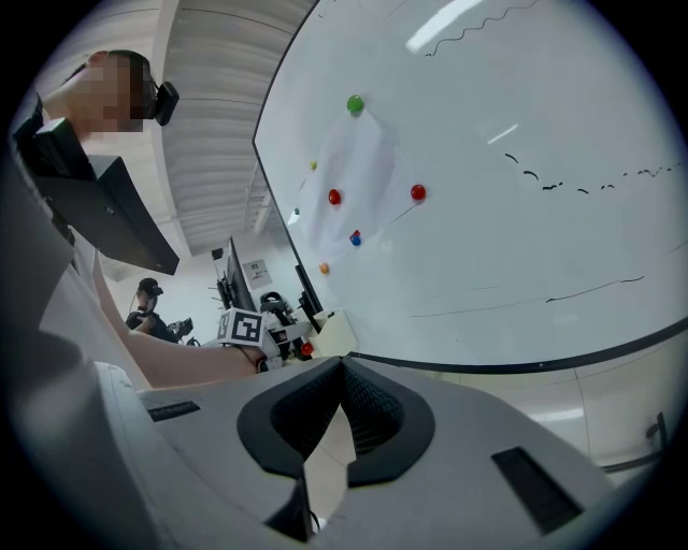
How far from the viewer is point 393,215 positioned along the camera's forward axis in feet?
0.761

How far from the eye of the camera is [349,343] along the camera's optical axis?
15.60 inches

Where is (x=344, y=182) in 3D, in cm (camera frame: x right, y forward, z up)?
(0.2, 27.6, 17.1)

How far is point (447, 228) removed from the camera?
0.599 ft

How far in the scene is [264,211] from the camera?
9.425 ft

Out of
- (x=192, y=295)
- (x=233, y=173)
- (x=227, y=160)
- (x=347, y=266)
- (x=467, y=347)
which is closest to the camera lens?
(x=467, y=347)

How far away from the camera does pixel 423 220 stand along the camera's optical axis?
20.3 cm

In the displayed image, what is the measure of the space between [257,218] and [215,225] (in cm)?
87.7

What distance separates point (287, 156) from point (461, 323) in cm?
55.0

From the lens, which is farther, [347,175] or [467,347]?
[347,175]

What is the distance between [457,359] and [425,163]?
0.989ft

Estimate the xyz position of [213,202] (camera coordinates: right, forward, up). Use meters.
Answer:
(-2.074, 2.058, 1.153)

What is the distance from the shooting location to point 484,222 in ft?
0.487

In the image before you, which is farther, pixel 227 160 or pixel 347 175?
pixel 227 160

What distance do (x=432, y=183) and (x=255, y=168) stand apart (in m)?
2.639

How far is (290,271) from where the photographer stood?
3553 mm

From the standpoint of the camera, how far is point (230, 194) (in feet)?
7.019
